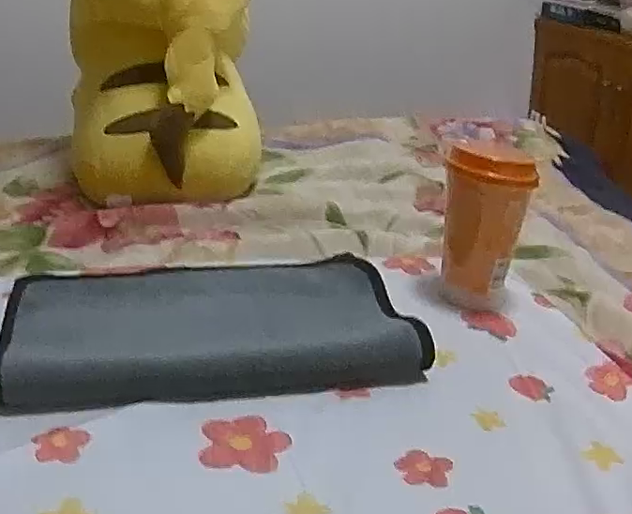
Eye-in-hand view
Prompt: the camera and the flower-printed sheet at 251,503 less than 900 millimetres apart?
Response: Yes

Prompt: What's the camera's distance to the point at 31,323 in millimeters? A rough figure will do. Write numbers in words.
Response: Four hundred eighty-eight millimetres

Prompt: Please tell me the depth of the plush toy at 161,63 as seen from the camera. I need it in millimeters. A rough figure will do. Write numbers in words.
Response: Seven hundred ninety millimetres

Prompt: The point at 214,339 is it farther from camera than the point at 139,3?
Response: No

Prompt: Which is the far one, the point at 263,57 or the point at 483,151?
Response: The point at 263,57

